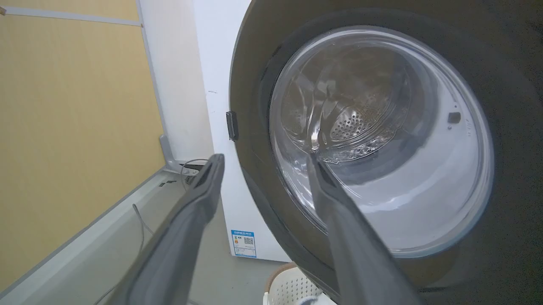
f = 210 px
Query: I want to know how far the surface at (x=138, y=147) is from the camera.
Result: Approximately 94.5 centimetres
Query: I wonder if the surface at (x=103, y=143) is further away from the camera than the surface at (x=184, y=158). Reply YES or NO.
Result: NO
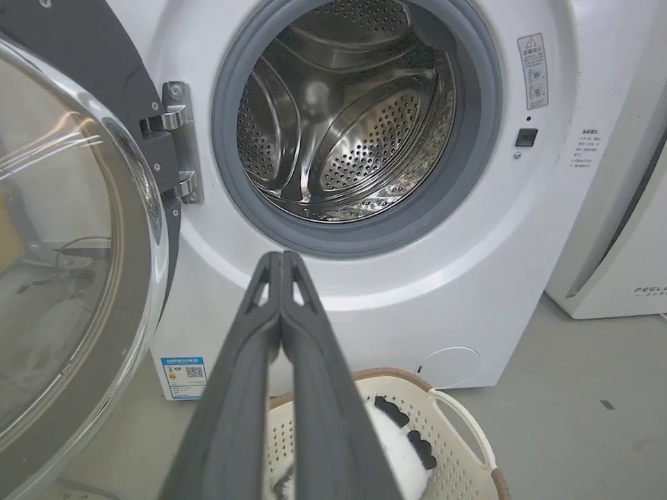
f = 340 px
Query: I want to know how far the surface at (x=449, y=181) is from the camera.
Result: Approximately 45.5 centimetres
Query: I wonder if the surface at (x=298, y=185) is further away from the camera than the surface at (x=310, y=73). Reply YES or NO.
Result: YES
